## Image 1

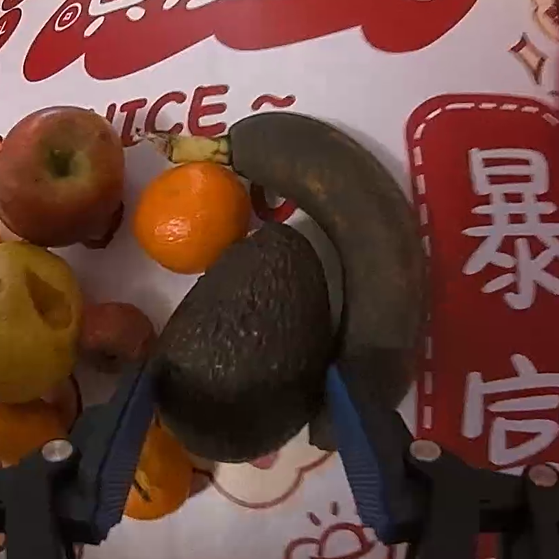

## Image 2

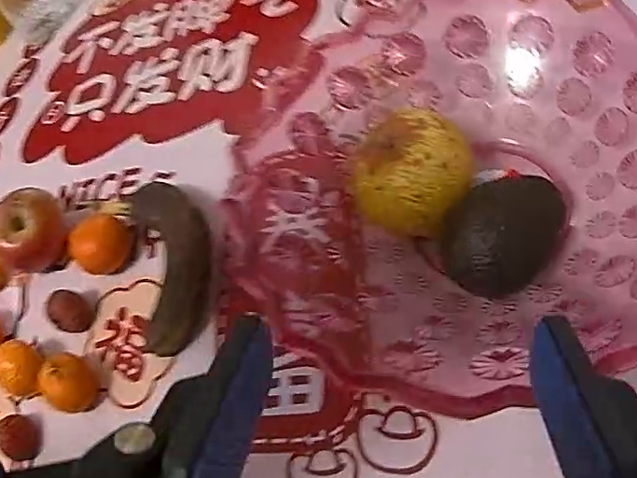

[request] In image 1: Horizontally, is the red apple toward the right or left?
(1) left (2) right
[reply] 1
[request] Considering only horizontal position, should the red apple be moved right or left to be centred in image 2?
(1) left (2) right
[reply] 2
